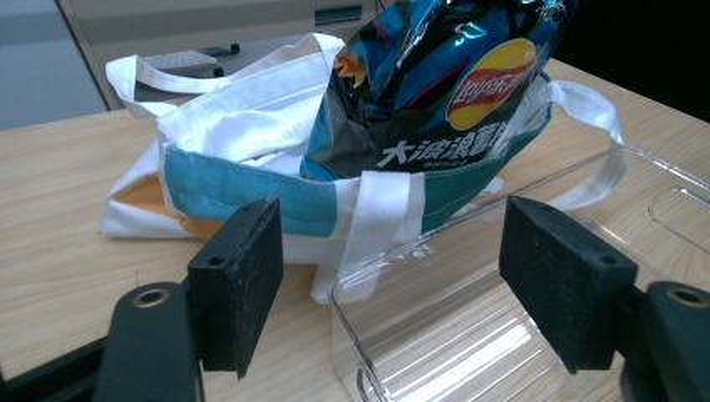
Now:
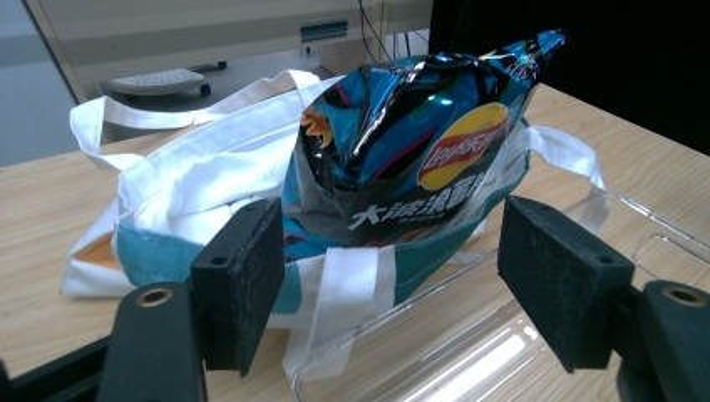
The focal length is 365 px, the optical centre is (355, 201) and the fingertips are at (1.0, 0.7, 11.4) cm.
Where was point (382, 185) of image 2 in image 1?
[413, 116]
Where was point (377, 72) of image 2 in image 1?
[417, 1]
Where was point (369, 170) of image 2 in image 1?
[402, 99]
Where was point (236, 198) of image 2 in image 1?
[263, 153]
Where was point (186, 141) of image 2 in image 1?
[216, 96]
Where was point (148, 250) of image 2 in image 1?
[194, 171]
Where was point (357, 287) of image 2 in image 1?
[391, 204]
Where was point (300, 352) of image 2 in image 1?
[329, 281]
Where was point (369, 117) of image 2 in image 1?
[407, 43]
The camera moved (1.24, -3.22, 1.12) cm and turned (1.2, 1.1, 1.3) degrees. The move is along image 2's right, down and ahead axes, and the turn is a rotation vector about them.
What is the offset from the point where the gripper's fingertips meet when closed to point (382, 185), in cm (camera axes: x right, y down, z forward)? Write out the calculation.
Match in image 1: (413, 116)
Lens distortion: small
Without the rotation = (413, 116) rotated by (-1.2, -1.1, -1.3) degrees = (404, 123)
Disparity in y = 123 - 185 = -62 px
Pixels from centre = 123 - 201 = -78 px
Depth = (focal length * move down - pixels from centre * move ahead) / disparity = (365 * (-3.22) - (-78) * 1.12) / (-62) = (-1175.3 - (-87.36)) / (-62) = -1087.94 / (-62) = 17.5 cm
Right of the camera = (x - centre x) * depth / focal length = (382 - 355) * 17.5 / 365 = 1.3 cm
Down from the camera = (y - centre y) * depth / focal length = (185 - 201) * 17.5 / 365 = -0.8 cm
From the fingertips = (right, down, depth) - fingertips = (1.3, -0.8, 17.5) - (1.0, 0.7, 11.4) = (0.3, -1.5, 6.1) cm
Between the fingers? no
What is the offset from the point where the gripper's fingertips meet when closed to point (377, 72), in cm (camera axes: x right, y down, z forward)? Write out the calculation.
Match in image 1: (417, 1)
Lens distortion: small
Without the rotation = (417, 1) rotated by (-1.2, -1.1, -1.3) degrees = (405, 10)
Disparity in y = 10 - 72 = -62 px
Pixels from centre = 10 - 201 = -191 px
Depth = (focal length * move down - pixels from centre * move ahead) / disparity = (365 * (-3.22) - (-191) * 1.12) / (-62) = (-1175.3 - (-213.92)) / (-62) = -961.38 / (-62) = 15.5 cm
Right of the camera = (x - centre x) * depth / focal length = (377 - 355) * 15.5 / 365 = 0.9 cm
Down from the camera = (y - centre y) * depth / focal length = (72 - 201) * 15.5 / 365 = -5.5 cm
From the fingertips = (right, down, depth) - fingertips = (0.9, -5.5, 15.5) - (1.0, 0.7, 11.4) = (-0.1, -6.2, 4.1) cm
Between the fingers? no
